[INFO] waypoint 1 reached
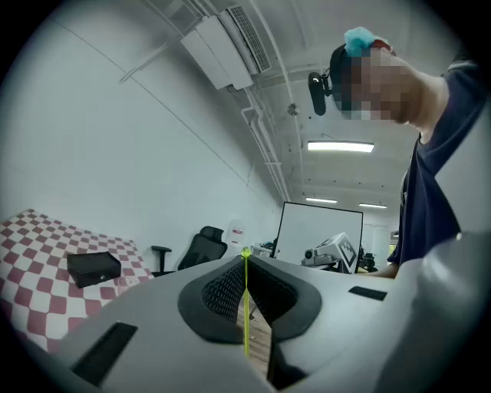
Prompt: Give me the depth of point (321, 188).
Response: Depth: 4.32 m.

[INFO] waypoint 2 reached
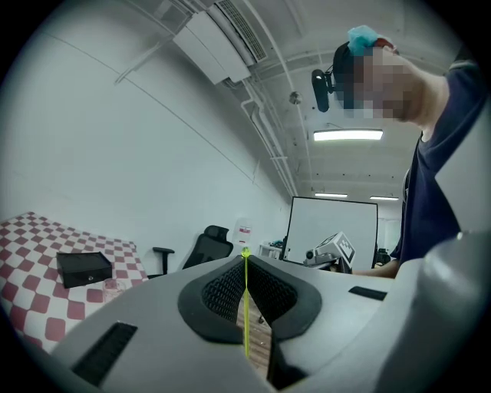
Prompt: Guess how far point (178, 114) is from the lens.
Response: 1.06 m, roughly.

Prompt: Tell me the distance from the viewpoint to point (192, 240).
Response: It's about 1.33 m away.

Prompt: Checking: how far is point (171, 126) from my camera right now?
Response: Maybe 1.02 m.

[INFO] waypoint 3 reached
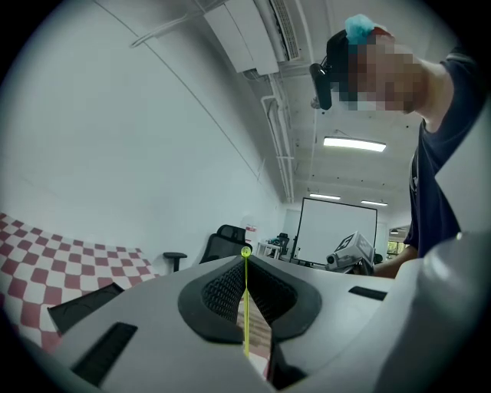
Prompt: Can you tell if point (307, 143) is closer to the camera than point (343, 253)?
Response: no

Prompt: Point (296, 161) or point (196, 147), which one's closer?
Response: Point (196, 147) is nearer.

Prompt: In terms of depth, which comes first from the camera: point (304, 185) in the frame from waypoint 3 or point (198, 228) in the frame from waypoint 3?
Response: Point (198, 228) in the frame from waypoint 3 sits closer.

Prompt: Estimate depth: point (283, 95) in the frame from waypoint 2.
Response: About 1.79 m from the camera.

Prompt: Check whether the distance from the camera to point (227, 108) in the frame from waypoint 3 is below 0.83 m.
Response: no

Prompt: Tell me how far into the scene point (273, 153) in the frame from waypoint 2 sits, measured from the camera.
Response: 2.28 m or so.

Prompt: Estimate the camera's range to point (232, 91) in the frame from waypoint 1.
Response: I'd say 1.52 m.

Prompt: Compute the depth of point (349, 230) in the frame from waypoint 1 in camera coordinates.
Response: 1.27 m, roughly.

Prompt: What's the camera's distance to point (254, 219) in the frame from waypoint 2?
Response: Maybe 2.64 m.

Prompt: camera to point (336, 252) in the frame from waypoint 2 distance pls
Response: 0.19 m, roughly.

